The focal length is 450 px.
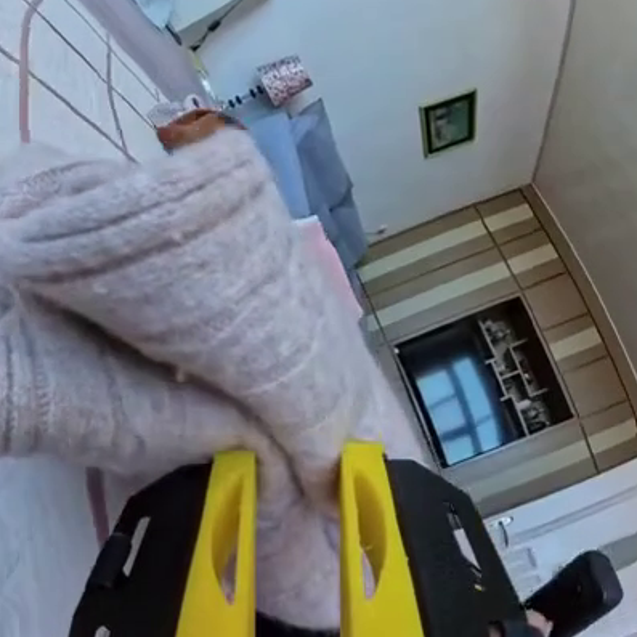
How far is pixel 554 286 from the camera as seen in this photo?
14.401ft

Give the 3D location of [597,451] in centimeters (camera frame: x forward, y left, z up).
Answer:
(375.3, -270.5, -109.3)

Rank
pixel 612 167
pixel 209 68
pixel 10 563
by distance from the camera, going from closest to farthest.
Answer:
pixel 10 563 → pixel 209 68 → pixel 612 167

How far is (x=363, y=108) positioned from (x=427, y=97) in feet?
1.660

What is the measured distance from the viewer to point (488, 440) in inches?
165.91

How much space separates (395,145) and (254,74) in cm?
141.3

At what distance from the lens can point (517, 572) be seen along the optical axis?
2.173 meters

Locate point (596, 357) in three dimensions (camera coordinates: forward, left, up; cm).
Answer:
(405.9, -274.8, -22.1)

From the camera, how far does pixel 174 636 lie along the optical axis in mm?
59

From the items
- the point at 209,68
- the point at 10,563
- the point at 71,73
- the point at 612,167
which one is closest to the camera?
the point at 10,563

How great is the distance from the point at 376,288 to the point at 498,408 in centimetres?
173.6

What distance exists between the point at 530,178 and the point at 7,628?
538.0 centimetres

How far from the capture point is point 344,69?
9.274 feet

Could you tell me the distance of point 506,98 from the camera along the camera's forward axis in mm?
3441

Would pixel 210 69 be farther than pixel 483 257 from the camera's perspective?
No

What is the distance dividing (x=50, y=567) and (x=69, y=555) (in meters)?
0.016

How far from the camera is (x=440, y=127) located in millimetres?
3600

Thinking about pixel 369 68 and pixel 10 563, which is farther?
pixel 369 68

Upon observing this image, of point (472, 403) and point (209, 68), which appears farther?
point (472, 403)

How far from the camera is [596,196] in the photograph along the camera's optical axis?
11.807 ft

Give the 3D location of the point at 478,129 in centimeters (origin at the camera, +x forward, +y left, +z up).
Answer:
(370.9, -135.3, 167.6)

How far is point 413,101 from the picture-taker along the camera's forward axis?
326.3 centimetres

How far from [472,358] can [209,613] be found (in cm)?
469.2
